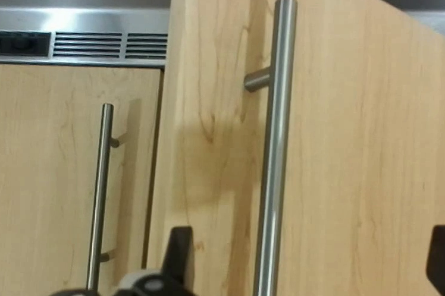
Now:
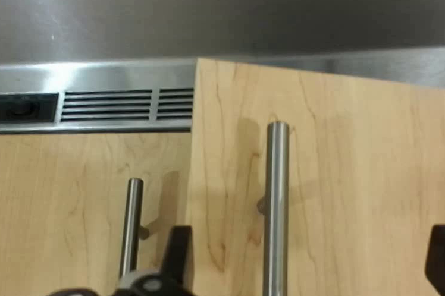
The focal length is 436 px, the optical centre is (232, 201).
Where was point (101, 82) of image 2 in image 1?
[83, 25]
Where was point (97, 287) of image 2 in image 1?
[82, 180]
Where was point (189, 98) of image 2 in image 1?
[151, 41]
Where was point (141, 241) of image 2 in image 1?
[113, 148]
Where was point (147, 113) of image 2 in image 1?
[118, 52]
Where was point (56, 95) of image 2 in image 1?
[48, 34]
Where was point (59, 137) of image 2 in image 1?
[53, 68]
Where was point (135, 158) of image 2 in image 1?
[109, 87]
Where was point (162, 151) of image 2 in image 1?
[129, 83]
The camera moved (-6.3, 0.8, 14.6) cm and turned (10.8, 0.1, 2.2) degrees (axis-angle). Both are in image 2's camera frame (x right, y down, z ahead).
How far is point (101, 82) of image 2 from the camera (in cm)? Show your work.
In image 1: (83, 25)
Lens distortion: small
With the camera's turn undone = (83, 25) rotated by (-10.8, -0.1, -2.2) degrees = (85, 120)
Shift in y = 120 − 82 = 38 px
Pixels from centre = 120 − 201 = -81 px
Depth = (focal length × move down − pixels from centre × move ahead) / shift = (436 × 0.8 − (-81) × 14.6) / 38 = (348.8 − (-1182.6)) / 38 = 1531.4 / 38 = 40.3 cm
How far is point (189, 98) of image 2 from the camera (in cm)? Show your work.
In image 1: (151, 41)
Lens distortion: small
With the camera's turn undone = (151, 41) rotated by (-10.8, -0.1, -2.2) degrees = (150, 132)
Shift in x = 150 − 189 = -39 px
Pixels from centre = 150 − 232 = -82 px
Depth = (focal length × move right − pixels from centre × move ahead) / shift = (436 × (-6.3) − (-82) × 14.6) / (-39) = (-2746.8 − (-1197.2)) / (-39) = -1549.6 / (-39) = 39.7 cm
